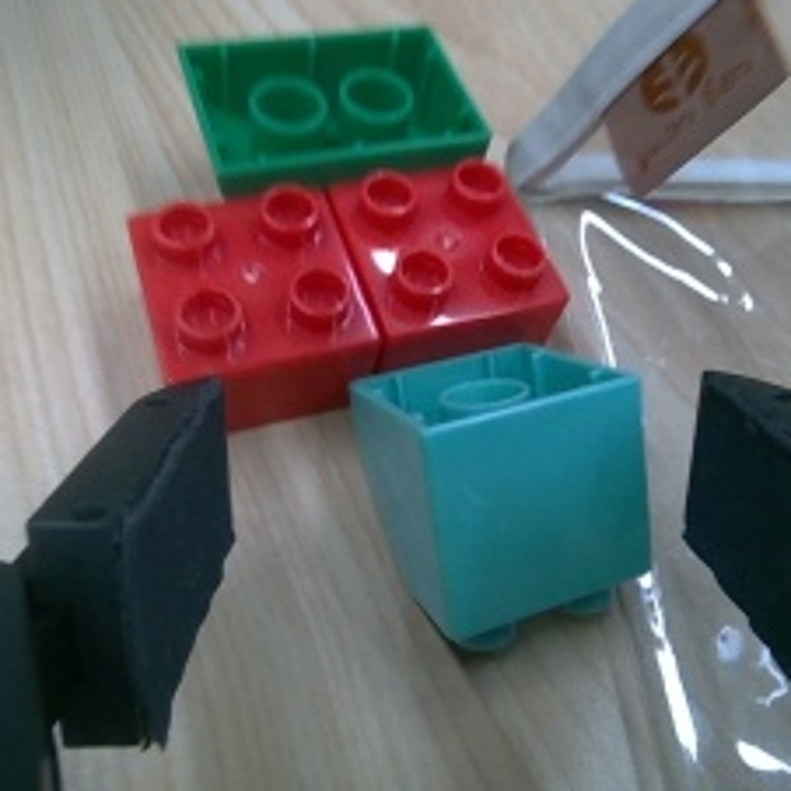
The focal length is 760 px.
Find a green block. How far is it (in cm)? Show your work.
Location: (334, 110)
Endpoints: (201, 120), (462, 88)
Apparent span = sqrt((462 - 201)^2 + (120 - 88)^2) = 263 px
Real span: about 4.5 cm
Distance = focal length * real span / apparent span = 760 * 4.5 / 263 = 13.0 cm
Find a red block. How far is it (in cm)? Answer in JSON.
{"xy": [334, 295], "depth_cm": 11.4}
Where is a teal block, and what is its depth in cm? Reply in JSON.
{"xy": [509, 481], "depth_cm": 9.5}
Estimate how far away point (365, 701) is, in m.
0.10
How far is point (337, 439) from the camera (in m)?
0.12
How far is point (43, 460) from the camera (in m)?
0.11
